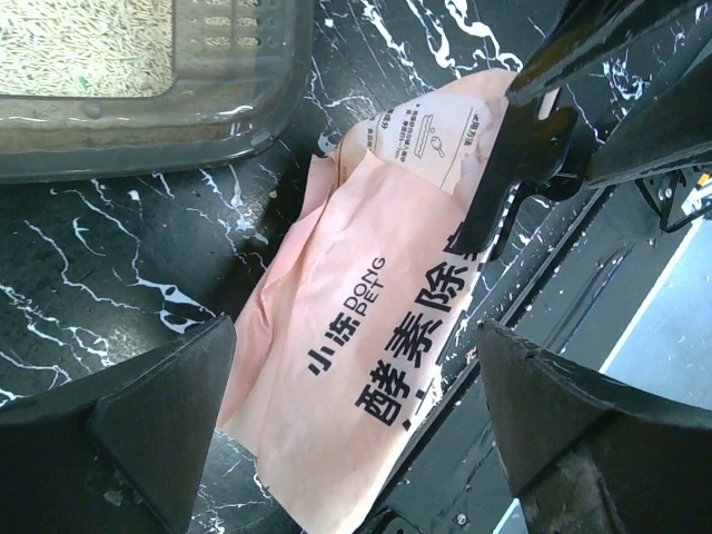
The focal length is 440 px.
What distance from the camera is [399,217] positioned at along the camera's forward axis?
0.231 meters

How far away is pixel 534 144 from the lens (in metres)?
0.189

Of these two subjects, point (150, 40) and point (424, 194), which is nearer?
point (424, 194)

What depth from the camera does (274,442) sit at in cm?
19.7

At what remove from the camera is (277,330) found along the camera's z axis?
0.224m

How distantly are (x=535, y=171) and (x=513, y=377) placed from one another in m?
0.105

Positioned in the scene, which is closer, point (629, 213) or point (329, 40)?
point (329, 40)

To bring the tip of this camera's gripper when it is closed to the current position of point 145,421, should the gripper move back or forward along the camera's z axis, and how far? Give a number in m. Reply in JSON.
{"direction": "back", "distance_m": 0.061}

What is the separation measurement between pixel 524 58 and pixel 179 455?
0.427 metres

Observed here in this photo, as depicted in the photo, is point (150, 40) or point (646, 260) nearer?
point (150, 40)

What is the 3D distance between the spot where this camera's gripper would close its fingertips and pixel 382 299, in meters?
0.067

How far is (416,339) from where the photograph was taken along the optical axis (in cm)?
18.8

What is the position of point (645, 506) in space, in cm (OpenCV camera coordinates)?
(4.3, 3.5, 6.4)

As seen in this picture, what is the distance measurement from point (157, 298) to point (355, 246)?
146 millimetres

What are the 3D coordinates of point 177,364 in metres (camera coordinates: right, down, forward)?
(-0.043, 0.022, 0.103)

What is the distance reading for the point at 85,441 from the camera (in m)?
0.069

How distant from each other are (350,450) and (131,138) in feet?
0.561

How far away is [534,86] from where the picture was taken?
0.162 metres

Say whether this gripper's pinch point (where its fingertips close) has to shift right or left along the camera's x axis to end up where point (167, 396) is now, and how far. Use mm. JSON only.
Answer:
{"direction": "left", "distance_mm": 41}

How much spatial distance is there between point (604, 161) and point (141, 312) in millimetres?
277

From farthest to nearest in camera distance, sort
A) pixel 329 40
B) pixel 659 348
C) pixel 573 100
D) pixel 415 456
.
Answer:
pixel 659 348 → pixel 573 100 → pixel 415 456 → pixel 329 40

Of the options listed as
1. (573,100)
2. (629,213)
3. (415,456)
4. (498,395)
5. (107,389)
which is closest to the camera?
(107,389)

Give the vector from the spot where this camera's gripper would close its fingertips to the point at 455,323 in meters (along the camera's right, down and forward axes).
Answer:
(0.043, 0.002, 0.032)

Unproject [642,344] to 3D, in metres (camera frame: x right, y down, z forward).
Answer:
(0.316, 0.081, 0.477)

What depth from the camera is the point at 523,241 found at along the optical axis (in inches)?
16.00

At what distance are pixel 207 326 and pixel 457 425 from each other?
1.039 ft

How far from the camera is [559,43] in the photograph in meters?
0.157
